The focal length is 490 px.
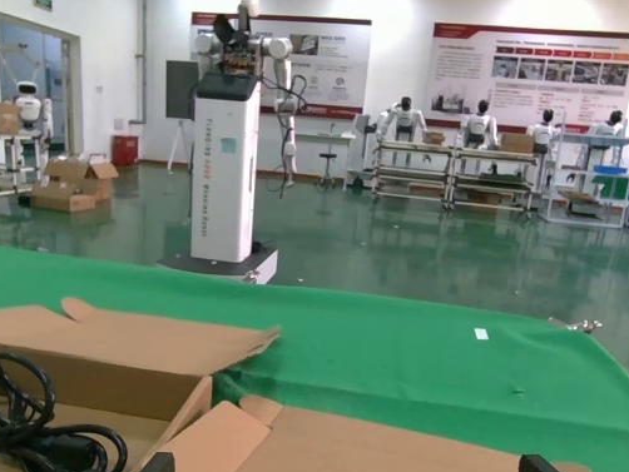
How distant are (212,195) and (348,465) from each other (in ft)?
7.519

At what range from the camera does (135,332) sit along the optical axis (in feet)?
2.009

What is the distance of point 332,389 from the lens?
1.732 ft

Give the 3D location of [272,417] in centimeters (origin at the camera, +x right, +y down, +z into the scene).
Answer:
(-4.0, 17.3, 45.9)

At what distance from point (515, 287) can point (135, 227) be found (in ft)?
10.405

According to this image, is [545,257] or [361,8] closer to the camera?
[545,257]

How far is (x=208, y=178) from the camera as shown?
255.8cm

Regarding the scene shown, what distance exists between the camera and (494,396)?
53.9 cm

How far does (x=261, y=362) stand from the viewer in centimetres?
57.5

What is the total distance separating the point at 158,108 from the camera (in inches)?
280.11

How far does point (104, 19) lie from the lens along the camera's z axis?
21.249 ft

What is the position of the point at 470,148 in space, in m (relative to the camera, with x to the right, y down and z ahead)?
(1.908, -1.069, 6.086)

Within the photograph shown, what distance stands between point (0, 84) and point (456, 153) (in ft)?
17.137

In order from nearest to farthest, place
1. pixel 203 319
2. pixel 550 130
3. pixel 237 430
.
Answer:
1. pixel 237 430
2. pixel 203 319
3. pixel 550 130

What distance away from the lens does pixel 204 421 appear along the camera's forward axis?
1.254 ft

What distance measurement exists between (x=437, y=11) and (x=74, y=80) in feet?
15.418

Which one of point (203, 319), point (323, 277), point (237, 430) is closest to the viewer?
point (237, 430)

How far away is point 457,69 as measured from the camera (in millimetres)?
6431

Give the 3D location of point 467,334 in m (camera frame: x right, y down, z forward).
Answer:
(0.218, 0.141, 0.694)

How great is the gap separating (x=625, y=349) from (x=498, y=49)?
4.767m

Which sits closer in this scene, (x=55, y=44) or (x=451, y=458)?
(x=451, y=458)

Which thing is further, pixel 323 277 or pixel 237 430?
pixel 323 277

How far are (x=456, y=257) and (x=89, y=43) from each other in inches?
209.12
